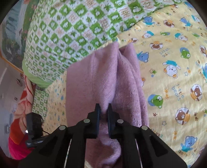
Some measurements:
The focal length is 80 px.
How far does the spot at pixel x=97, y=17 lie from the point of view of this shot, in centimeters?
17.9 cm
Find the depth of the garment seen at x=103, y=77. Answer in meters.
0.127 m
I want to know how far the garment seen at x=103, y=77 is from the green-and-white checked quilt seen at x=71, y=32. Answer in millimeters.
237 mm
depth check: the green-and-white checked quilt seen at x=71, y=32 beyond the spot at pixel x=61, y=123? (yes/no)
no
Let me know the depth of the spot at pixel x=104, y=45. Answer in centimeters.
26.0 cm
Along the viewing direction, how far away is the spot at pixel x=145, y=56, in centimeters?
14.1 cm
